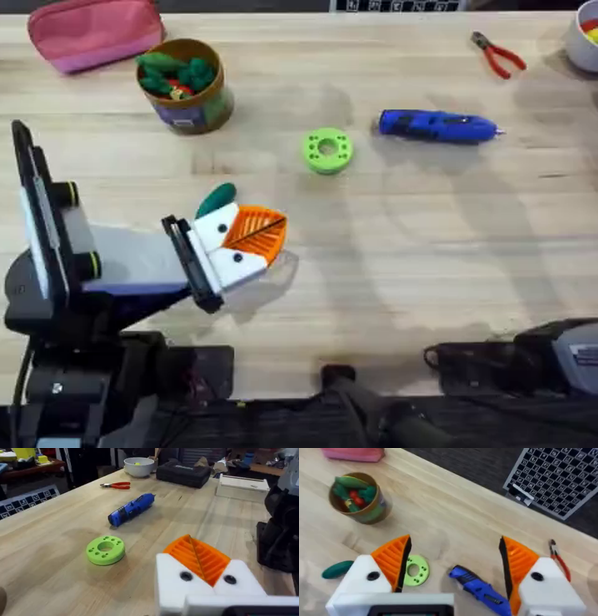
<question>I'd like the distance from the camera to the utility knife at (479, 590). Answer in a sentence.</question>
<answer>The camera's distance to the utility knife at (479, 590) comes out to 0.455 metres.</answer>
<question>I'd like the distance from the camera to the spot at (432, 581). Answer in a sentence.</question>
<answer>The camera's distance to the spot at (432, 581) comes out to 0.499 metres.</answer>
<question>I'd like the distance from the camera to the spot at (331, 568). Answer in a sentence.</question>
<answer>The camera's distance to the spot at (331, 568) comes out to 0.479 metres.</answer>
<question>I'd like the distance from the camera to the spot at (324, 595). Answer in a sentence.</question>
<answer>The camera's distance to the spot at (324, 595) comes out to 0.486 metres.</answer>
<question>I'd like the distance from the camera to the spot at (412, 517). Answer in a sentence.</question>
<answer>The camera's distance to the spot at (412, 517) comes out to 0.568 metres.</answer>
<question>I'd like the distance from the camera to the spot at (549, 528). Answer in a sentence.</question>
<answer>The camera's distance to the spot at (549, 528) comes out to 0.559 metres.</answer>
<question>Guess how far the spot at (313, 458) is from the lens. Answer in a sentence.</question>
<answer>Looking through the camera, the spot at (313, 458) is about 0.646 metres away.</answer>
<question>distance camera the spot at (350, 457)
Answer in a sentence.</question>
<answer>The camera's distance to the spot at (350, 457) comes out to 0.634 metres.</answer>
